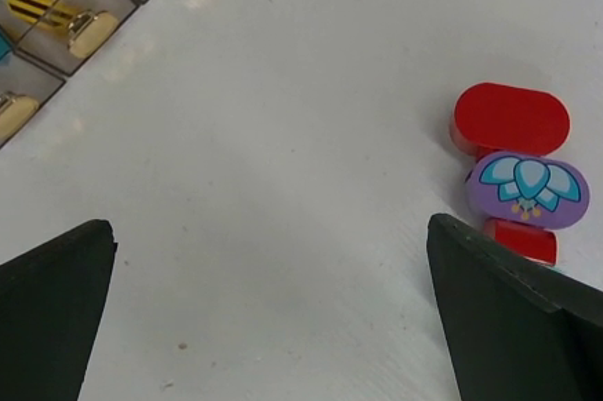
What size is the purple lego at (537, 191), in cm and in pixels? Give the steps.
Real span ~ 6.3 cm
Edges: (469, 177), (588, 202)
Span in pixels = sqrt((588 - 469)**2 + (202 - 177)**2) = 122 px
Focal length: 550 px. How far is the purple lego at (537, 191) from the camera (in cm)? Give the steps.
Distance from the camera = focal length * real span / span in pixels = 550 * 6.3 / 122 = 28.4 cm
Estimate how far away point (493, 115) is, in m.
0.310
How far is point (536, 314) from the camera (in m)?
0.084
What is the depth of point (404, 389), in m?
0.335
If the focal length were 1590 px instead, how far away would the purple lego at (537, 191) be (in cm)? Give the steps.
Distance from the camera = focal length * real span / span in pixels = 1590 * 6.3 / 122 = 82.1 cm
